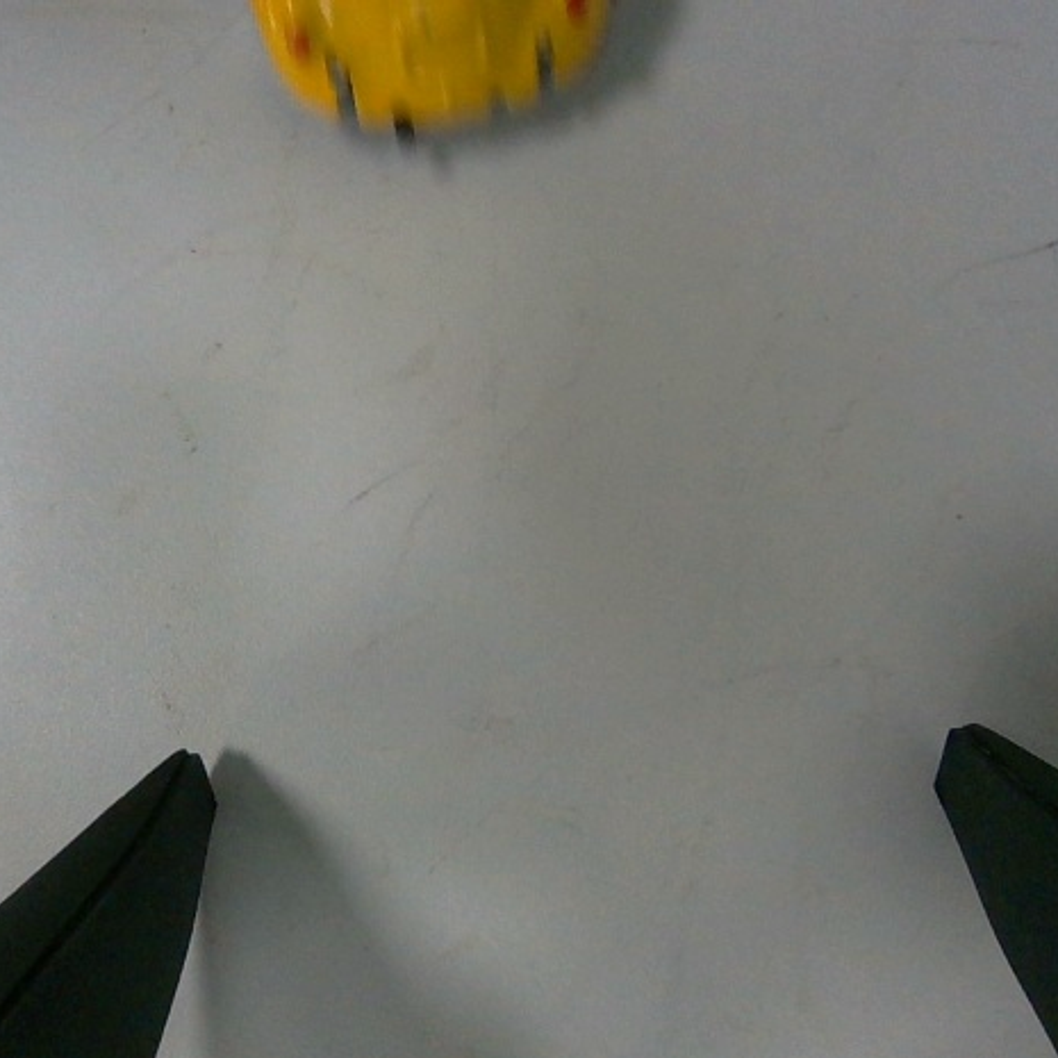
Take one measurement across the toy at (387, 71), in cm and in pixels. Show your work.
Physical size ≈ 4.1 cm
Opposite edges: (276, 71), (585, 71)
Size in pixels = 585 − 276 = 309 px
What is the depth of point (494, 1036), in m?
0.103
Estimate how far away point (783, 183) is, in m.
0.122
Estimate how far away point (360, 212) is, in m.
0.116
